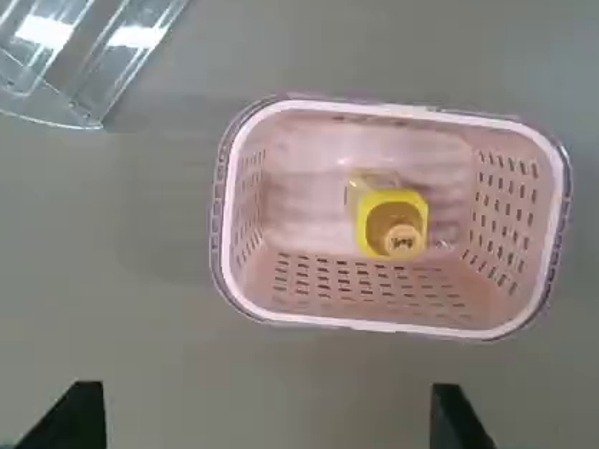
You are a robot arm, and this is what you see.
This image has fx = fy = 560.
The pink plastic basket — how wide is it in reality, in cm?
19.7

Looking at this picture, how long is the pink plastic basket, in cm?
29.6

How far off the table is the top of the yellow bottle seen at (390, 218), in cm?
22.1

